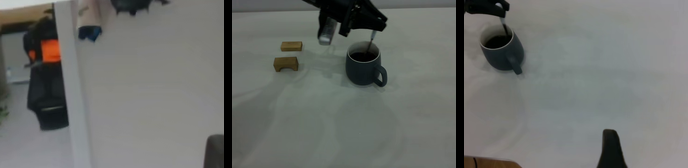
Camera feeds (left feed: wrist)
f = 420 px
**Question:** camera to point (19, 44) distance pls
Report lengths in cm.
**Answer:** 540.4 cm

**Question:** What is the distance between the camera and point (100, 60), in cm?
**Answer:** 147.2 cm

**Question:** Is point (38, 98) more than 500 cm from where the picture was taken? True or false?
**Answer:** False

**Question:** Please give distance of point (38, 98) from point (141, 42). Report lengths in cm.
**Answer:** 220.1 cm

